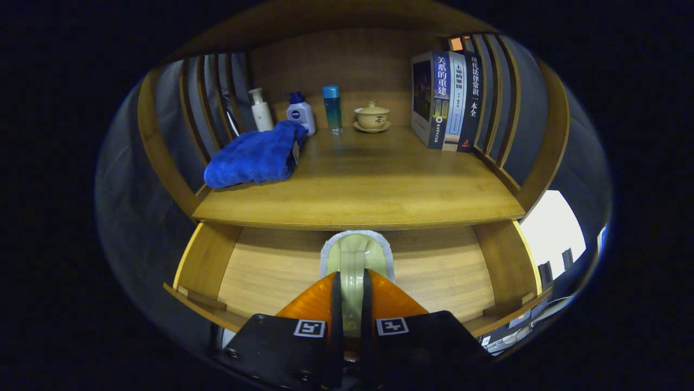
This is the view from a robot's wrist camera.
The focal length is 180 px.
camera distance: the saucer at (372, 130) less than the countertop at (368, 184)? Yes or no?
Answer:
no
From this vantage point, how far off is the wooden drawer at (255, 271)?
Answer:
approximately 27.1cm
So which is further, the white pump bottle at (261, 110) or the folded blue towel at (255, 156)?
Answer:
the white pump bottle
How far is the wooden drawer at (255, 271) located from the countertop at (368, 184)?
Answer:
approximately 27.0cm
Let me know the depth of the spot at pixel (420, 90).
Answer:
approximately 29.8cm
Can you estimate how far the saucer at (372, 130) is from the white pump bottle at (261, 110)?
Answer:
approximately 29.0cm
What is the distance between the camera and the blue cap at (296, 97)?
Answer:
approximately 33.3cm
Order the spot at pixel (283, 201) and the spot at pixel (373, 158) by distance to the camera: which is closest?
Answer:
the spot at pixel (283, 201)
